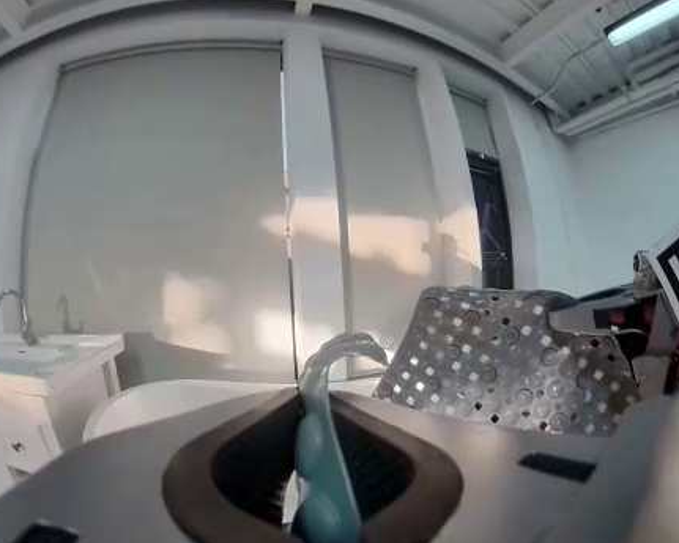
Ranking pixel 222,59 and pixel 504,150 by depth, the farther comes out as pixel 504,150.
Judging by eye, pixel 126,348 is 0.89 m from the camera.
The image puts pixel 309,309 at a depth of 1.08 m.
